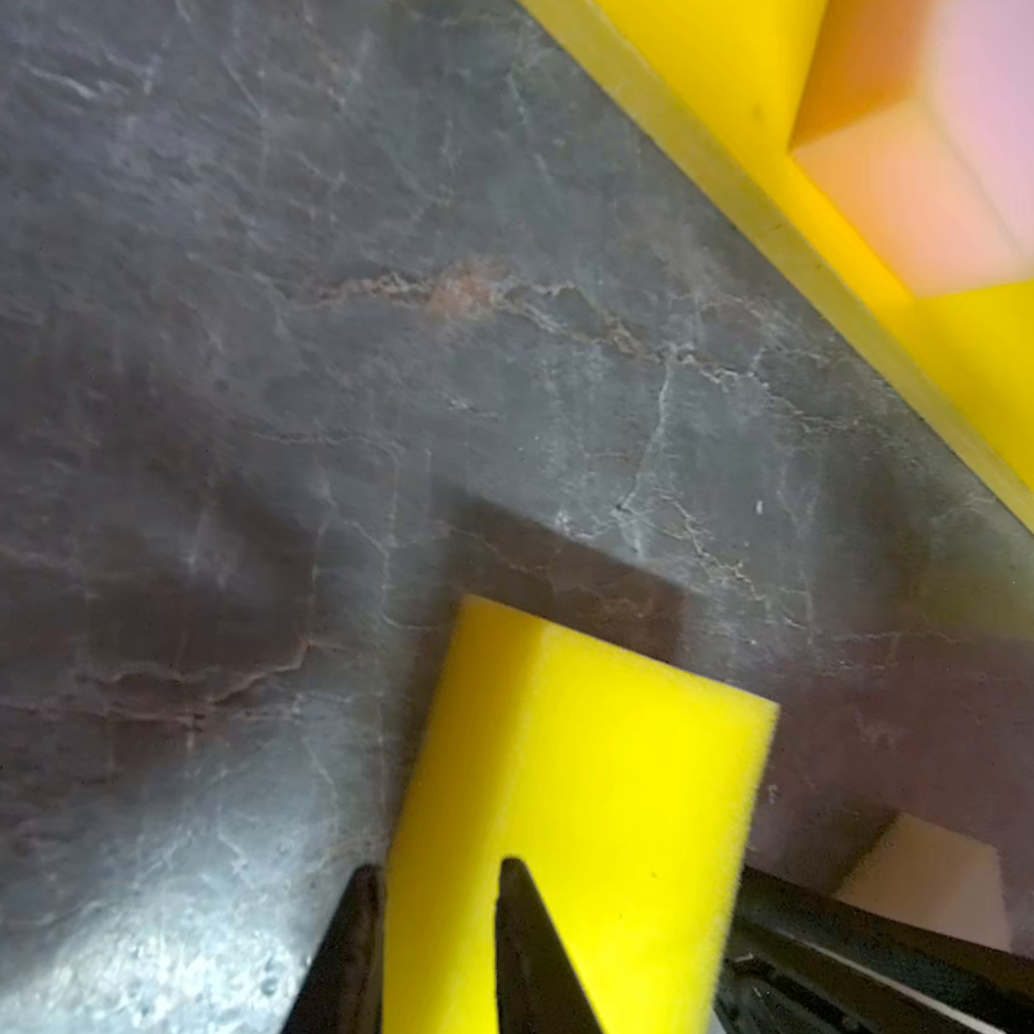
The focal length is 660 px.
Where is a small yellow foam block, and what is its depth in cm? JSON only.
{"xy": [594, 757], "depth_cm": 11.9}
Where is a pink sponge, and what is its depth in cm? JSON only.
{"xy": [931, 134], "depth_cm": 15.1}
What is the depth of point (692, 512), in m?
0.174
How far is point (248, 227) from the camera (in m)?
0.114
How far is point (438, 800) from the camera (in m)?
0.123
